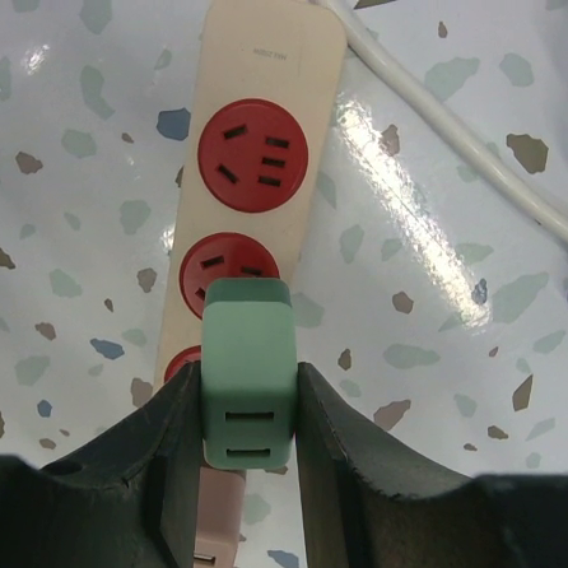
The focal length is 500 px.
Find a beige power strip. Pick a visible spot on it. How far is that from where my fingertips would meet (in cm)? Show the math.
Where the fingertips would meet: pixel (249, 373), depth ≈ 14.9 cm
Beige power strip: pixel (274, 51), depth ≈ 15.6 cm
Forward = object depth - fingertip depth = 15.6 - 14.9 = 0.7 cm
Right of the fingertips ≈ 0.8 cm
Down from the fingertips ≈ -10.0 cm
Straight-line distance = sqrt(forward^2 + right^2 + down^2) = sqrt(0.7^2 + 0.8^2 + (-10.0)^2) = 10.1 cm
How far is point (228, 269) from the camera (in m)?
0.180
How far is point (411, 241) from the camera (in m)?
0.202
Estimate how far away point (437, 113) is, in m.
0.180
